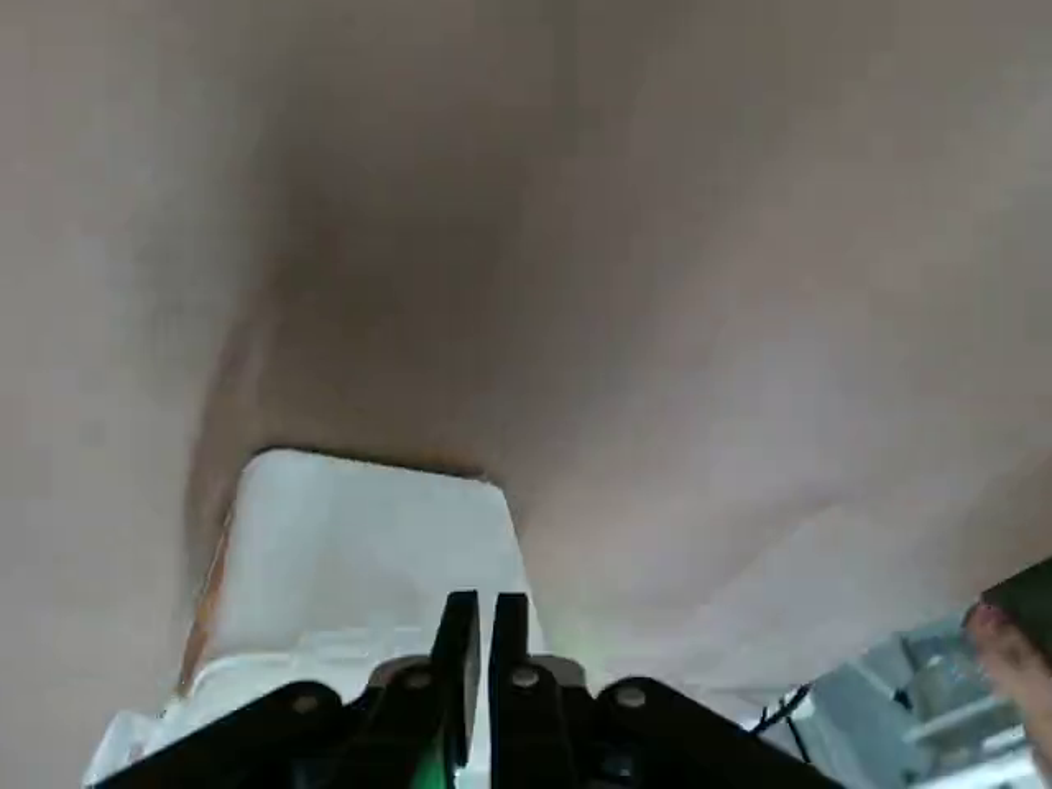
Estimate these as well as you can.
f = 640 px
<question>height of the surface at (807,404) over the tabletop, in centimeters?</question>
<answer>About 0.0 centimeters</answer>
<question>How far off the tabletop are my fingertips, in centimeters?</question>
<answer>About 13.0 centimeters</answer>
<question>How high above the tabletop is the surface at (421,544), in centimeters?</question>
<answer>About 4.6 centimeters</answer>
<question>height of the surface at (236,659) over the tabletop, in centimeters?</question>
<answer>About 10.0 centimeters</answer>
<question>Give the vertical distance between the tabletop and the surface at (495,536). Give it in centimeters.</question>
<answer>About 3.7 centimeters</answer>
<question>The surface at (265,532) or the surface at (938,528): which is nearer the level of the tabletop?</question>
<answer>The surface at (938,528)</answer>
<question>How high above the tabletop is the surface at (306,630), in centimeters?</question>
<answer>About 8.9 centimeters</answer>
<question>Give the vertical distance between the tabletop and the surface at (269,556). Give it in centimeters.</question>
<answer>About 5.8 centimeters</answer>
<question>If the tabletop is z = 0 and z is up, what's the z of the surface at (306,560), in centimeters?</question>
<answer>About 5.9 centimeters</answer>
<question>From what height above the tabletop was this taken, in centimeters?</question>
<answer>About 19.3 centimeters</answer>
